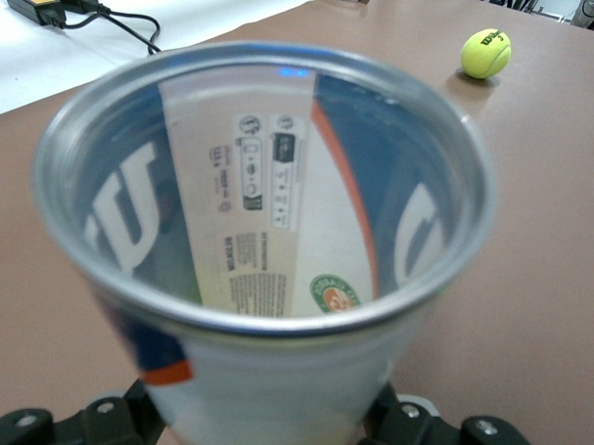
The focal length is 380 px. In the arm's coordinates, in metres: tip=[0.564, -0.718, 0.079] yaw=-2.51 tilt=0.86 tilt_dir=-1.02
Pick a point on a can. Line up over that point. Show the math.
Can: pixel (271, 245)
Going straight down, the gripper lands at: (263, 438)
Gap right in the picture ≈ -0.002 m
Gap up in the picture ≈ 0.038 m
Picture right, in the arm's axes = (cos(yaw), sin(yaw)) = (cos(-2.51), sin(-2.51)) = (-0.807, -0.590)
Picture up, in the arm's axes = (-sin(yaw), cos(yaw)) = (0.590, -0.807)
Move = gap right × picture right + gap up × picture up = -0.002 × (-0.807, -0.590) + 0.038 × (0.590, -0.807) = (0.024, -0.029) m
New position = tip + move = (0.564, -0.718) + (0.024, -0.029) = (0.588, -0.747) m
Distance to move = √(0.024² + (-0.029)²) = 0.038 m
Lined up to begin with (within 0.02 m)? 0.038 ≥ 0.02, so no
